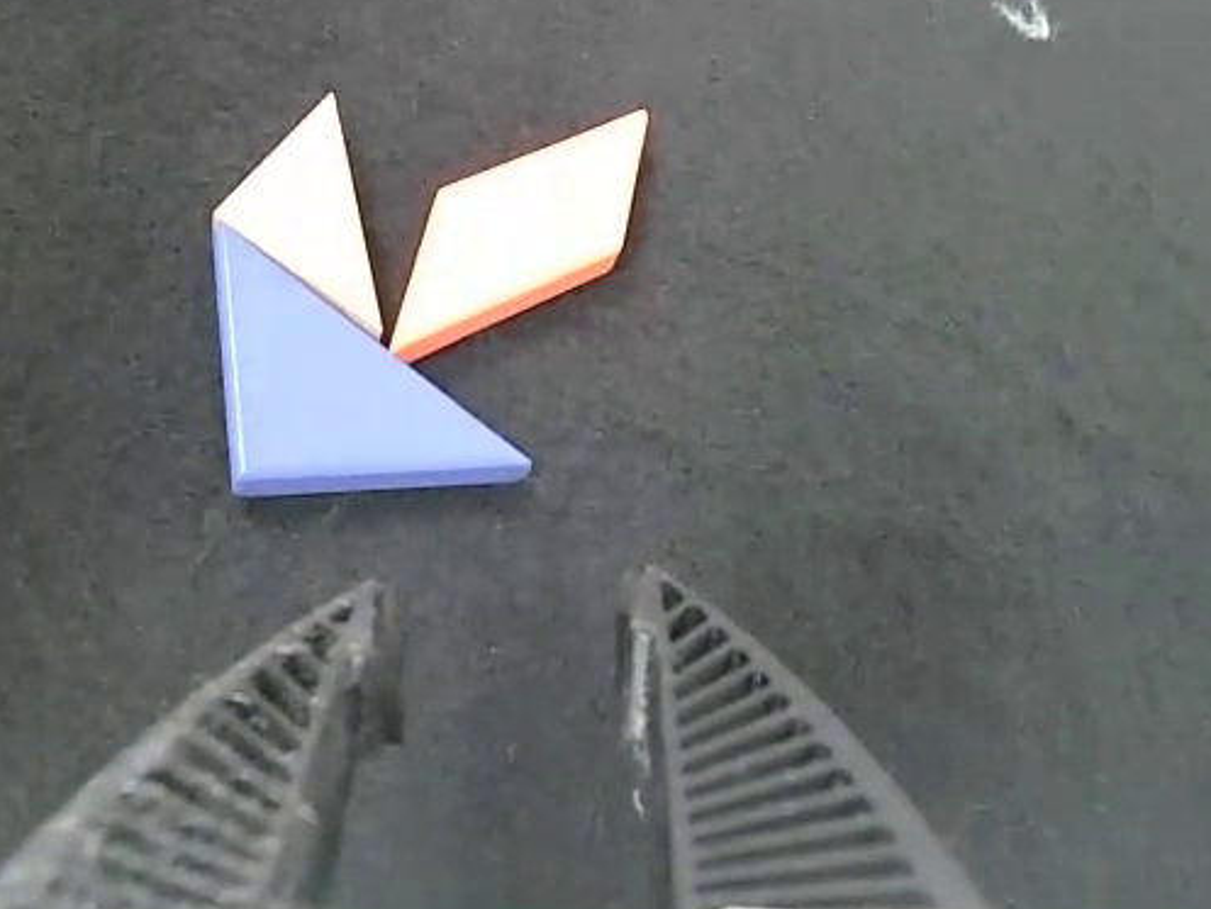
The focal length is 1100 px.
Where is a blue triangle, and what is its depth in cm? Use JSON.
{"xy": [327, 410], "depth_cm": 17.8}
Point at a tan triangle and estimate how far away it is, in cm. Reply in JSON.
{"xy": [293, 208], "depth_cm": 19.3}
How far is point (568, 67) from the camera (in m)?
0.225
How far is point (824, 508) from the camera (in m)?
0.197
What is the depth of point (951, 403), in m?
0.213
